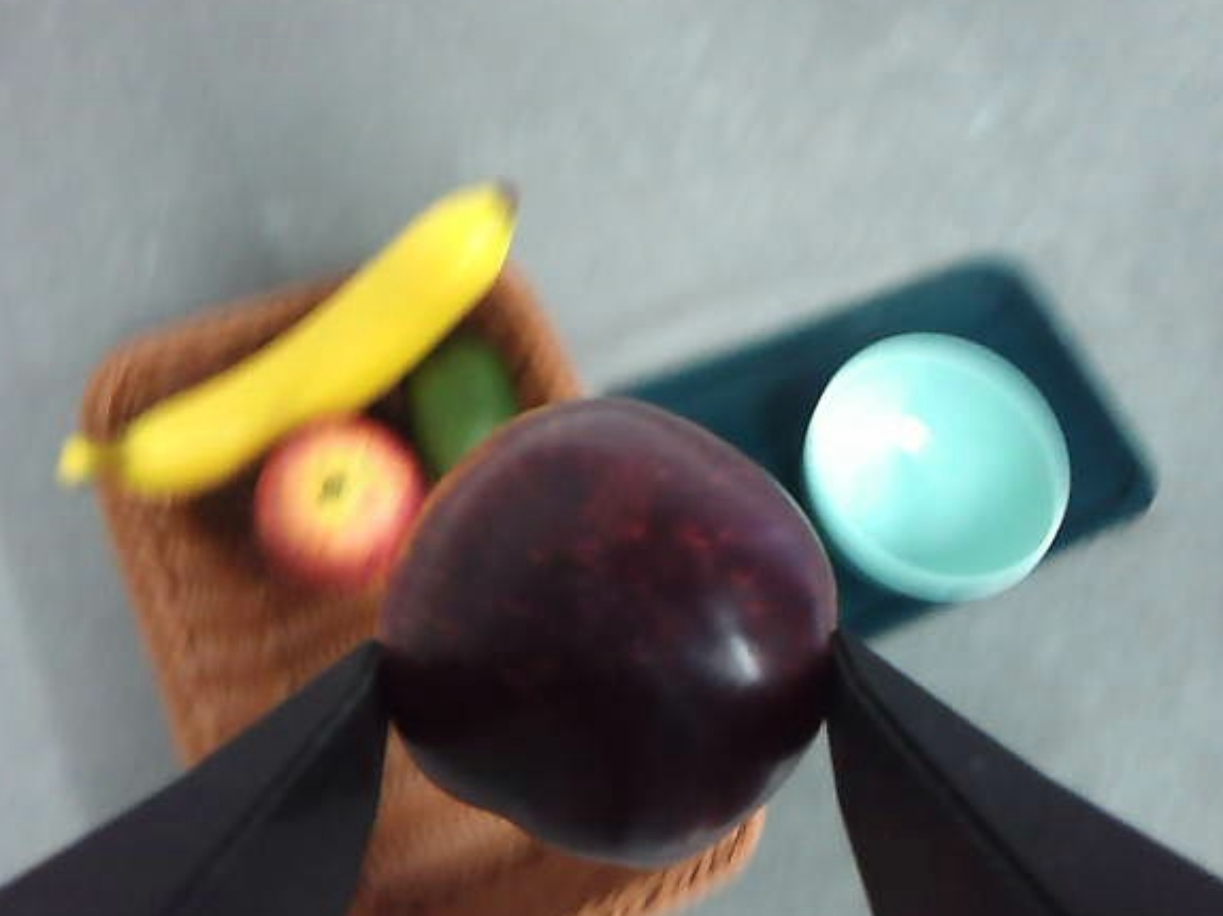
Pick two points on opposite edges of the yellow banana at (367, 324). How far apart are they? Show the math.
Real size ≈ 18.7 cm
Opposite edges: (118, 484), (515, 231)
Size in pixels = sqrt((515 - 118)^2 + (484 - 231)^2) = 471 px
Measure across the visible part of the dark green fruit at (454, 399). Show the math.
Real size ≈ 5.2 cm
Opposite edges: (412, 435), (501, 360)
Size in pixels = sqrt((501 - 412)^2 + (435 - 360)^2) = 116 px
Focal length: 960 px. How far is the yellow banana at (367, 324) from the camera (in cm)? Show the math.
Depth = focal length * real size / size in pixels = 960 * 18.7 / 471 = 38.1 cm
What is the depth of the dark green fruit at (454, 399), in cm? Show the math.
Depth = focal length * real size / size in pixels = 960 * 5.2 / 116 = 43.0 cm
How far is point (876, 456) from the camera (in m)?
0.50
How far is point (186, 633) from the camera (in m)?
0.38
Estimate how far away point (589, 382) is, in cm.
50.0
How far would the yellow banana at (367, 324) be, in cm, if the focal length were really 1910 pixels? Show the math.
Depth = focal length * real size / size in pixels = 1910 * 18.7 / 471 = 75.8 cm
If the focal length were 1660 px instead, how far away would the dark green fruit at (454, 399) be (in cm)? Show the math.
Depth = focal length * real size / size in pixels = 1660 * 5.2 / 116 = 74.4 cm
